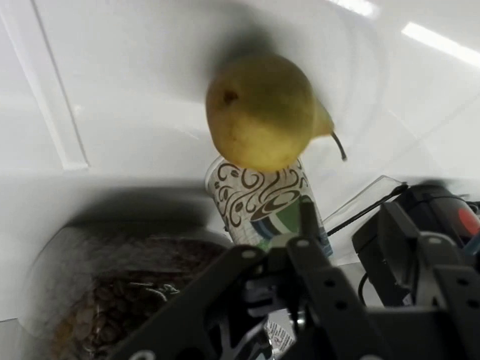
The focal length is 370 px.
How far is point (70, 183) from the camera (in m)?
0.249
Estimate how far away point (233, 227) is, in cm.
27.5
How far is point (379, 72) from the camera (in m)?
0.274
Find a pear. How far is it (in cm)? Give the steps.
Pixel: (266, 113)
Endpoints: (263, 54), (281, 168)
Span in pixels = √((281 − 263)² + (168 − 54)²) = 115 px
Real span ≈ 6.2 cm
Depth = focal length × real span ÷ span in pixels = 370 × 6.2 ÷ 115 = 19.9 cm
